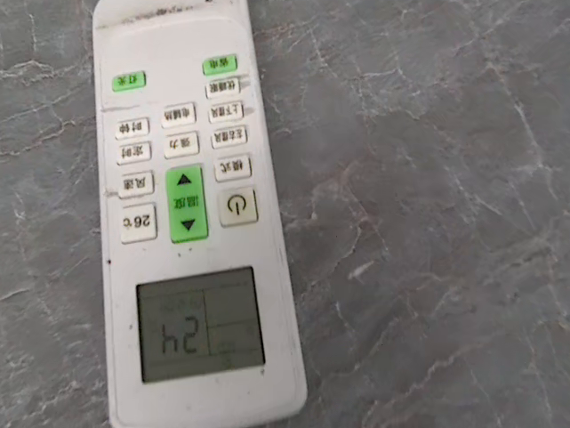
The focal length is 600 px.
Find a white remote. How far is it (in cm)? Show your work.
Pixel: (204, 352)
Edges: (101, 213), (275, 188)
Size in pixels = √((275 − 101)² + (213 − 188)²) = 176 px
Actual size ≈ 5.4 cm
Depth = focal length × actual size ÷ size in pixels = 600 × 5.4 ÷ 176 = 18.4 cm
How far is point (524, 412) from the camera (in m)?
0.169
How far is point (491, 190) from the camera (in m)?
0.192
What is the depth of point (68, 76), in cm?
22.5
